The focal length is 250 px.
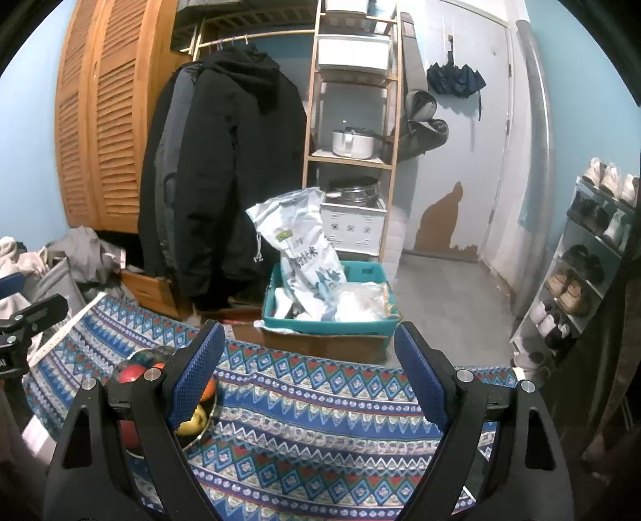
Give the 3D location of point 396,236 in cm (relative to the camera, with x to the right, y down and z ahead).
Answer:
(42.2, -11.1, 115.4)

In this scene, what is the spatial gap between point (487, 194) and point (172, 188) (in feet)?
6.006

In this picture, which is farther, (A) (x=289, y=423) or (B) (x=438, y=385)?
(A) (x=289, y=423)

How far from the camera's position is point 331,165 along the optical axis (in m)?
1.020

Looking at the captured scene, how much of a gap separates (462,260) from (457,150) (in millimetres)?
825

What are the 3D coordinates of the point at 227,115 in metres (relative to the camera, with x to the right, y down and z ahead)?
(-0.222, -0.388, 0.558)

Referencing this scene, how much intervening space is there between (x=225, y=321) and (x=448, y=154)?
1.575 metres

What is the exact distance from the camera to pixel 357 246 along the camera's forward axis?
82.7cm

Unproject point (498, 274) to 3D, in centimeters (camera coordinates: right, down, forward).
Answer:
(135.9, 10.7, 139.7)

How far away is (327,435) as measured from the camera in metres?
0.332

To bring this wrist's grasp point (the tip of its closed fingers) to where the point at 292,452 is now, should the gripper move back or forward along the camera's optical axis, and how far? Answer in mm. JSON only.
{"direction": "forward", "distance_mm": 168}

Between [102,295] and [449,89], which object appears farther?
[449,89]

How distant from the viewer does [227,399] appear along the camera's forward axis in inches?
14.69

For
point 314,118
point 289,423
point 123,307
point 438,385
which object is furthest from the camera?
point 314,118

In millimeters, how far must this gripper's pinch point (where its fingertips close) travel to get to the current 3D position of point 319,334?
499

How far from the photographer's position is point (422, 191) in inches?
57.66

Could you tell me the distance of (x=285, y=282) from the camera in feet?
2.216

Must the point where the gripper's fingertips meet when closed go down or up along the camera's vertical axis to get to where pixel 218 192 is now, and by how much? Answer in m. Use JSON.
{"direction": "up", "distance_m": 0.211}

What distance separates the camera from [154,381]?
2.52 inches

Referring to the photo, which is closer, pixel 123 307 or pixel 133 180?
pixel 123 307

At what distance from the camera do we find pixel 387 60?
1.724ft

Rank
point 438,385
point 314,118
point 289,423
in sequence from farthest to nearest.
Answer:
point 314,118 → point 289,423 → point 438,385

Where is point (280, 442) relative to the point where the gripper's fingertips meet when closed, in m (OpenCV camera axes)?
(-0.047, 0.250, 0.179)

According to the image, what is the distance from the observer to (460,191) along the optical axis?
1411mm

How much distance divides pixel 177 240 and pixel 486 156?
1806 mm

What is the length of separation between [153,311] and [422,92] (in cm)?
140.6

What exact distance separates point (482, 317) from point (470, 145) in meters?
1.079
